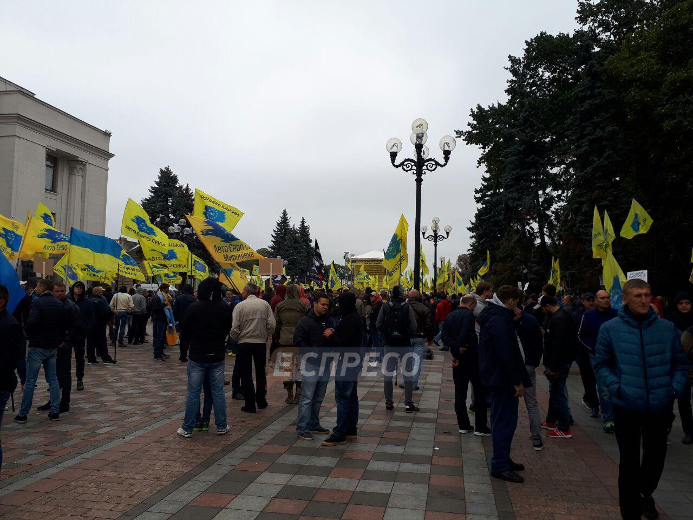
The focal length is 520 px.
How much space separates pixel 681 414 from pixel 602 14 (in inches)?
1026

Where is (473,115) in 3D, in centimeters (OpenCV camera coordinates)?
(764, -871, 3152)

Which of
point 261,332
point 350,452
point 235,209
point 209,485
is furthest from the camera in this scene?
point 235,209

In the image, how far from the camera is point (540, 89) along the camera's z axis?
29.3 m

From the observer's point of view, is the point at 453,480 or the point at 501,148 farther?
the point at 501,148

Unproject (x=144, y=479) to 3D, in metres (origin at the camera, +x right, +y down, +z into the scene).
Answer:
(-2.02, 2.18, 5.23)

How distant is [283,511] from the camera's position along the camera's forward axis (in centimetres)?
448

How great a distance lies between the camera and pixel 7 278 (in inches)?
229

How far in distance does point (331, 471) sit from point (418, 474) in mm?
914

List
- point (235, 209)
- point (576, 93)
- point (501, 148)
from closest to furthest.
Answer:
1. point (235, 209)
2. point (576, 93)
3. point (501, 148)

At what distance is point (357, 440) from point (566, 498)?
2.70m

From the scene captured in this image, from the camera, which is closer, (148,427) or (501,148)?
(148,427)

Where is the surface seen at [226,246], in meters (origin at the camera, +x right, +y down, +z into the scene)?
(-2.27, -0.26, 9.87)

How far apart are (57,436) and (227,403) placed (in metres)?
2.81

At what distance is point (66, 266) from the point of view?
12.8 meters

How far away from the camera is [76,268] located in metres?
14.3

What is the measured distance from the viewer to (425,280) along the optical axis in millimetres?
38375

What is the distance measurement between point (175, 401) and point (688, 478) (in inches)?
292

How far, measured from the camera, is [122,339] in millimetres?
18109

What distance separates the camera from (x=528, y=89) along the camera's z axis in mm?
29688

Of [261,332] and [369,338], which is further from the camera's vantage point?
[369,338]

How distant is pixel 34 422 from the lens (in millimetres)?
7445

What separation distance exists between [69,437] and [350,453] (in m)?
3.61
